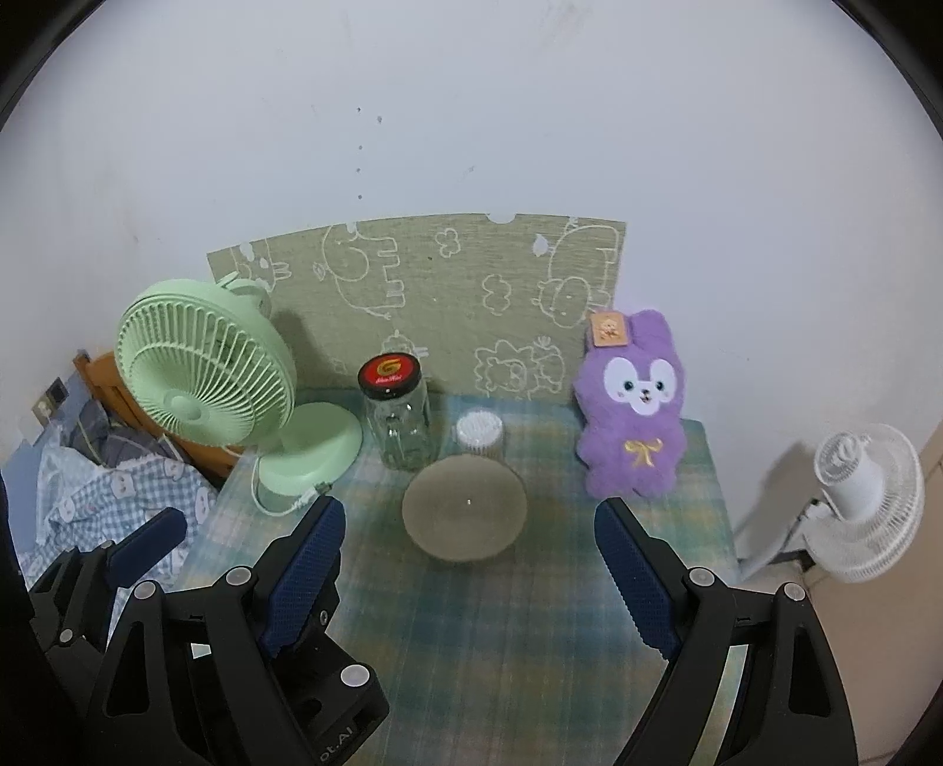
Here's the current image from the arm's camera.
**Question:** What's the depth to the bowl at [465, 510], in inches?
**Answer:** 14.9

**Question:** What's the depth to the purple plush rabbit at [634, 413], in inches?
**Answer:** 14.5

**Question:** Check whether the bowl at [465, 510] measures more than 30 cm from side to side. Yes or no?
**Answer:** no

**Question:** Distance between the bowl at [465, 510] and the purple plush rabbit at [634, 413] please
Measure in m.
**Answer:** 0.212

